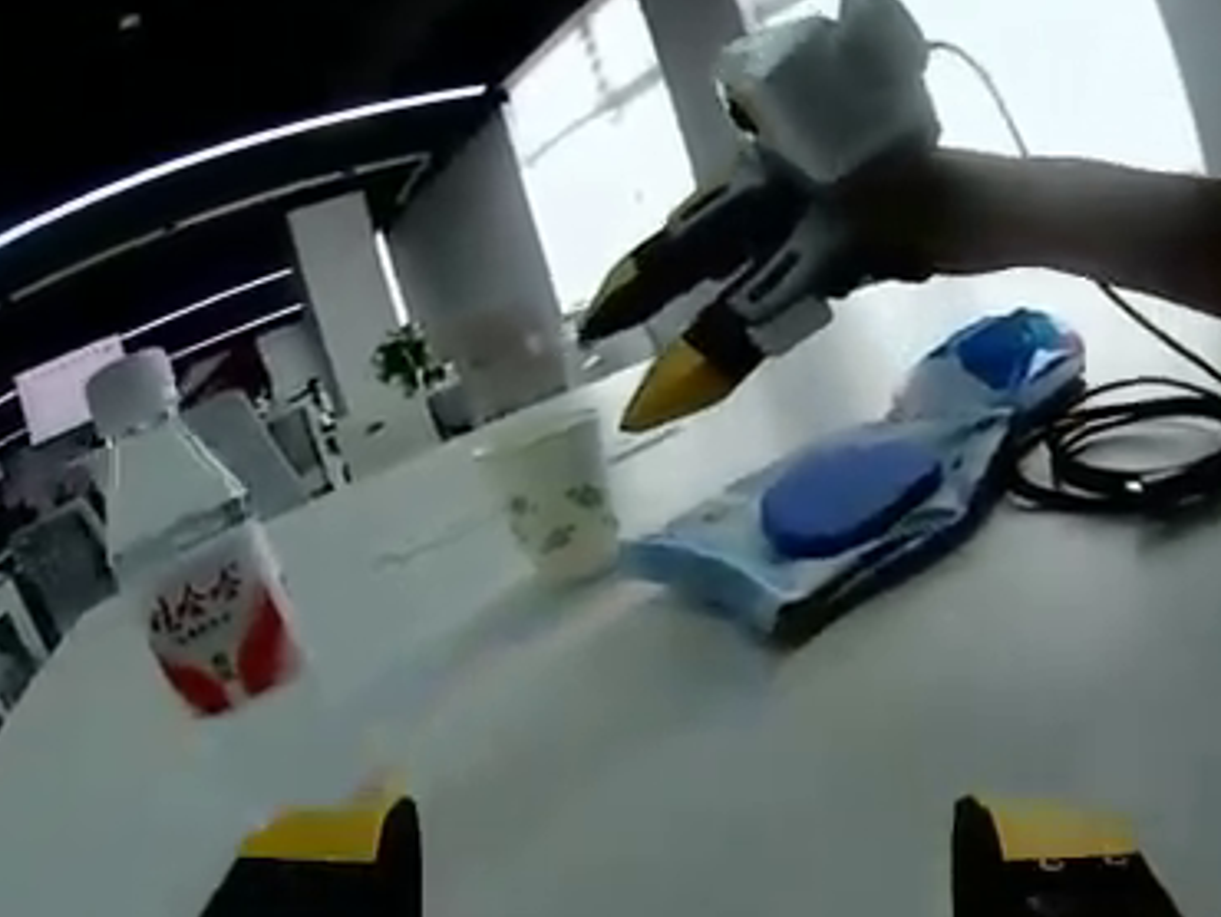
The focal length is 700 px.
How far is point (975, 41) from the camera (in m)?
2.062
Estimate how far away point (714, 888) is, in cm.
15.4
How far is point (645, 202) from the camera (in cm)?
382.7
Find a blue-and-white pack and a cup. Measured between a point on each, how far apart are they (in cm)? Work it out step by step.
Blue-and-white pack: pixel (859, 509), depth: about 31.7 cm
Cup: pixel (542, 470), depth: about 34.3 cm
Gap in the image plane: about 15.3 cm
Depth gap = 34.3 - 31.7 = 2.6 cm
Total distance = sqrt(gap in the image plane^2 + depth gap^2) = sqrt(15.3^2 + 2.6^2) = 15.5 cm
